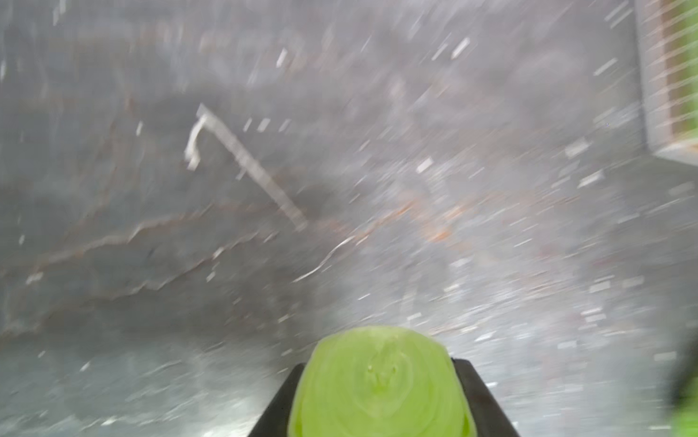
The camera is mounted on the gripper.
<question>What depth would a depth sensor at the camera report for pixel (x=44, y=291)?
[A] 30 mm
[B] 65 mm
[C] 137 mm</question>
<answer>[C] 137 mm</answer>
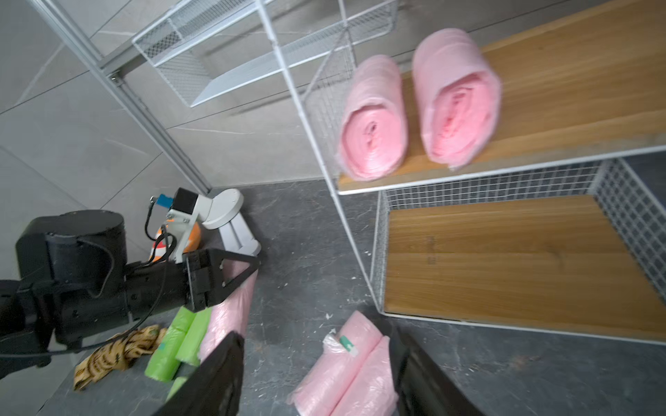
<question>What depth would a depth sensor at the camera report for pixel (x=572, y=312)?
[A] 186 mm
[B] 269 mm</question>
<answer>[B] 269 mm</answer>
